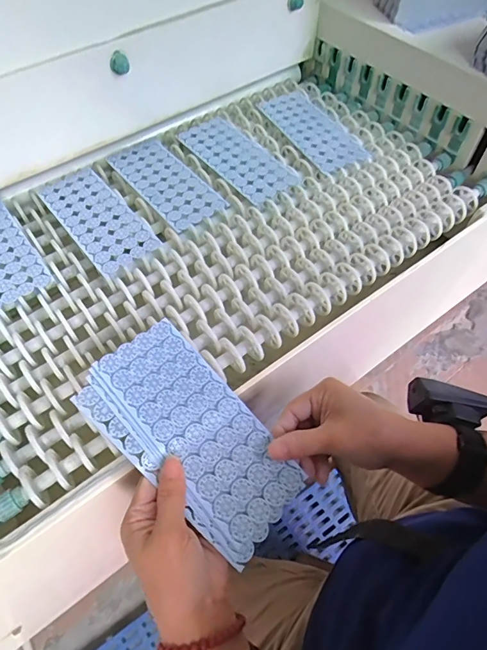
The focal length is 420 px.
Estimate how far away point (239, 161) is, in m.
0.581
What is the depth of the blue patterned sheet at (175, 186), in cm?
55.8
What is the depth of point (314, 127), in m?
0.624
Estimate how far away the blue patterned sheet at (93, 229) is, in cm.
52.3
